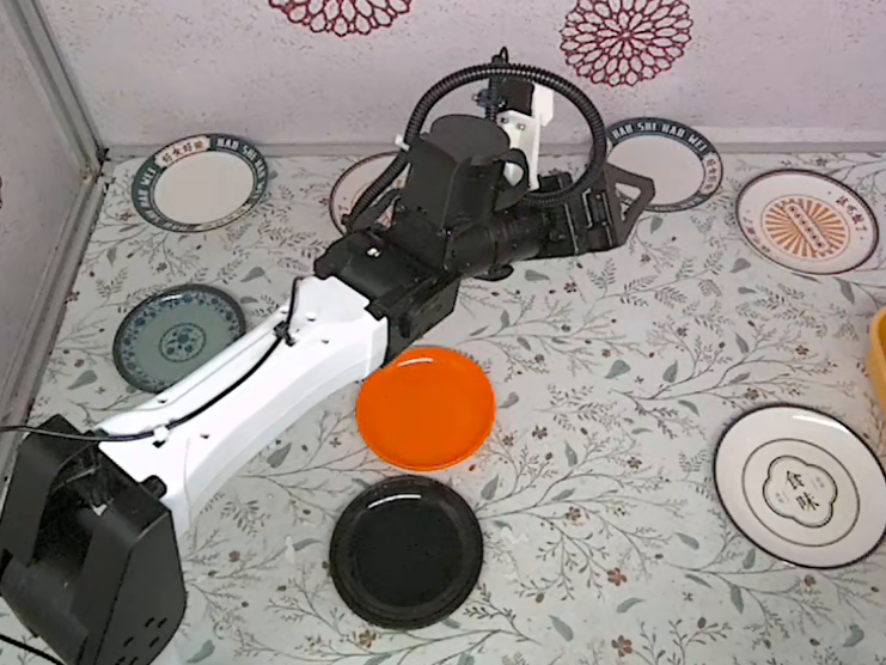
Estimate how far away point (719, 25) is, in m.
1.148
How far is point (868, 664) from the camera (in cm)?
82.1
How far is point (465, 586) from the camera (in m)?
0.848
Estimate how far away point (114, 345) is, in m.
1.024
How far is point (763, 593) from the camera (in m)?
0.862
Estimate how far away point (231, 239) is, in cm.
114.6
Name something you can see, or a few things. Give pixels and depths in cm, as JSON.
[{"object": "black plate", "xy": [407, 551], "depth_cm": 87.6}, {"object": "green rim plate", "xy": [187, 184], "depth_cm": 120.6}]
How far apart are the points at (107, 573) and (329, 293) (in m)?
0.204
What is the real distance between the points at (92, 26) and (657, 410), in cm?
83.4
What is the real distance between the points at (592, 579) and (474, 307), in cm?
34.4
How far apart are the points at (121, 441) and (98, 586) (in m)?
0.071
